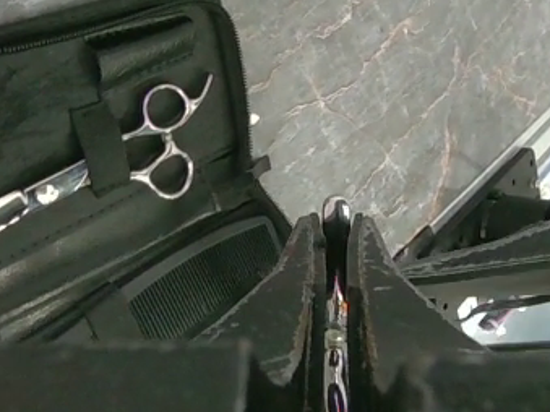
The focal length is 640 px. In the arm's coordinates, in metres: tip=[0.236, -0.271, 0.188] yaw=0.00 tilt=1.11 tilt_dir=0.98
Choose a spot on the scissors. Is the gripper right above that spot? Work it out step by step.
Scissors: at (4, 211)
Where the gripper would land: (41, 183)
Offset right in the image ~ -0.014 m
Offset up in the image ~ -0.011 m
Image right, in the arm's axes = (cos(yaw), sin(yaw)) = (cos(0.00), sin(0.00)) = (1.000, 0.000)
Image up, in the arm's axes = (-sin(yaw), cos(yaw)) = (0.000, 1.000)
Move = offset right * image right + offset up * image up = -0.014 * (1.000, 0.000) + (-0.011) * (0.000, 1.000) = (-0.014, -0.011) m
Goal = tip + move = (0.236, -0.271) + (-0.014, -0.011) = (0.222, -0.282) m
Distance to move = sqrt((-0.014)**2 + (-0.011)**2) = 0.018 m
Lined up (within 0.02 m)? 0.018 < 0.02, so yes
